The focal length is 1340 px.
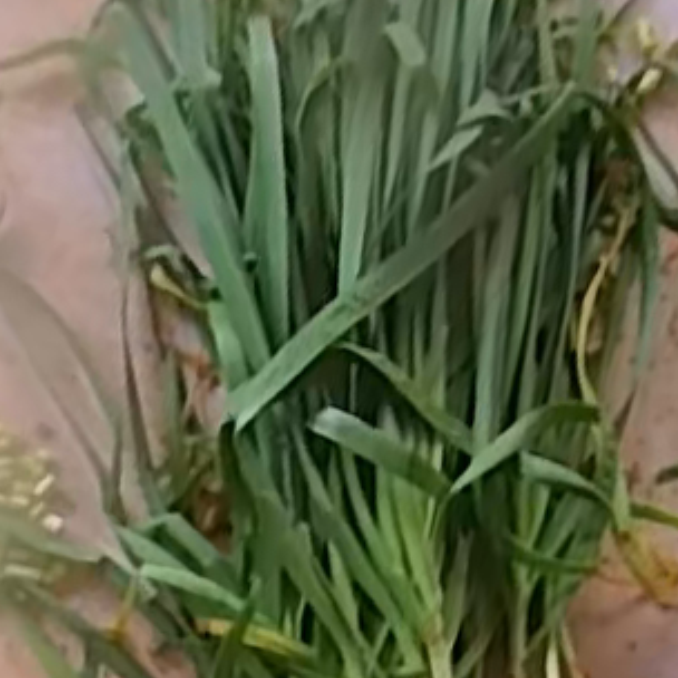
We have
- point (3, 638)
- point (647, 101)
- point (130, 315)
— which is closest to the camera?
point (3, 638)

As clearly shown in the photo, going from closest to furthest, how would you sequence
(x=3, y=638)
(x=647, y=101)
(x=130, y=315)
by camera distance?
(x=3, y=638) < (x=130, y=315) < (x=647, y=101)

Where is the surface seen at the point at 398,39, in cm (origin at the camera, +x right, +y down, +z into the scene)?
(2.5, -13.0, 61.5)

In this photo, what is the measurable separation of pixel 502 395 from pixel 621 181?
135 millimetres

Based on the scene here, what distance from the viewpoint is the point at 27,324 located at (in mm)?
587

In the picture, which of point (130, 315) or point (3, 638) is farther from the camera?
point (130, 315)

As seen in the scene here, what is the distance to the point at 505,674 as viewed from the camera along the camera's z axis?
1.690 feet

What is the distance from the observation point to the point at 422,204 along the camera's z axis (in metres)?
0.576

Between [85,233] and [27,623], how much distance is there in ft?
0.582

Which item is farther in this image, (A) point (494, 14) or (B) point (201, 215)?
(A) point (494, 14)

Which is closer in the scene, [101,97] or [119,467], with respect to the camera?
[119,467]

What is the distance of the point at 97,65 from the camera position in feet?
2.093

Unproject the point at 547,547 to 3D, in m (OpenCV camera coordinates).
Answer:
(0.083, 0.083, 0.530)

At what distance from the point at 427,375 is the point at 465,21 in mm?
180

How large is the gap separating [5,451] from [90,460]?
39 millimetres

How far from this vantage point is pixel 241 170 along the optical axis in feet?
1.923

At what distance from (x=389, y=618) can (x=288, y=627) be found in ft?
0.128

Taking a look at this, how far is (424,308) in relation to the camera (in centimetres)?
55.7

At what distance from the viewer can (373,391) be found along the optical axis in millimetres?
534

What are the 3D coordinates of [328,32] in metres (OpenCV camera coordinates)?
(-0.005, -0.137, 0.634)

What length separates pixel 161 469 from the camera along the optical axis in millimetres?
561

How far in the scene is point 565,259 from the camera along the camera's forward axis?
594mm
